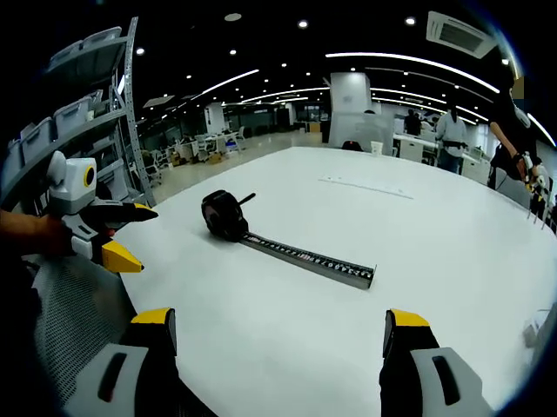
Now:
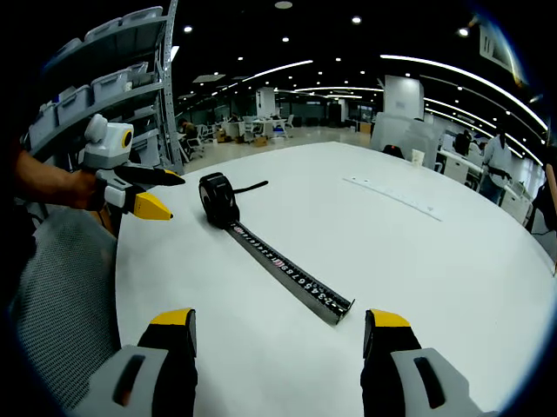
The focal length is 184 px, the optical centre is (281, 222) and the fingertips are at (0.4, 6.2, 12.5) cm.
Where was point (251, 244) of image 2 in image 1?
[272, 249]
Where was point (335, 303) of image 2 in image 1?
[363, 272]
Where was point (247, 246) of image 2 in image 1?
[269, 251]
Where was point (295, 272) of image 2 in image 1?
[322, 259]
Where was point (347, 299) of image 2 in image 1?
[370, 267]
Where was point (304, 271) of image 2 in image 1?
[328, 257]
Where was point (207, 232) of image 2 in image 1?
[220, 248]
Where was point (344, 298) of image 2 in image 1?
[367, 267]
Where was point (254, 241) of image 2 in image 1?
[274, 246]
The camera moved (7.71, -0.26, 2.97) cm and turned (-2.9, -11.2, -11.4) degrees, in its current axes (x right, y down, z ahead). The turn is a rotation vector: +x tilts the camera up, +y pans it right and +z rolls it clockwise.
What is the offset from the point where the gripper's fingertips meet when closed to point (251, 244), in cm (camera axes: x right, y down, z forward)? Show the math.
Match in image 1: (272, 249)
Lens distortion: small
Corrected for the turn = (272, 249) rotated by (2.9, 11.2, 11.4) degrees = (304, 241)
Parallax in x = 304 - 251 = 53 px
Pixels from centre = 304 - 281 = 23 px
Depth = (focal length * move right - pixels from centre * move ahead) / parallax = (184 * 7.71 - 23 * 2.97) / 53 = (1418.64 - 68.31) / 53 = 1350.33 / 53 = 25.5 cm
Right of the camera ~ -4.2 cm
Down from the camera ~ 3.2 cm
From the fingertips = (right, down, depth) - fingertips = (-4.2, 3.2, 25.5) - (0.4, 6.2, 12.5) = (-4.6, -3.0, 13.0) cm
Between the fingers? no
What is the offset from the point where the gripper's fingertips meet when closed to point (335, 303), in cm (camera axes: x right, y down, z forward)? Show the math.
Match in image 1: (363, 272)
Lens distortion: small
Corrected for the turn = (363, 272) rotated by (2.9, 11.2, 11.4) degrees = (397, 287)
Parallax in x = 397 - 335 = 62 px
Pixels from centre = 397 - 281 = 116 px
Depth = (focal length * move right - pixels from centre * move ahead) / parallax = (184 * 7.71 - 116 * 2.97) / 62 = (1418.64 - 344.52) / 62 = 1074.12 / 62 = 17.3 cm
Right of the camera ~ 5.7 cm
Down from the camera ~ 8.5 cm
From the fingertips = (right, down, depth) - fingertips = (5.7, 8.5, 17.3) - (0.4, 6.2, 12.5) = (5.3, 2.3, 4.8) cm
Between the fingers? no
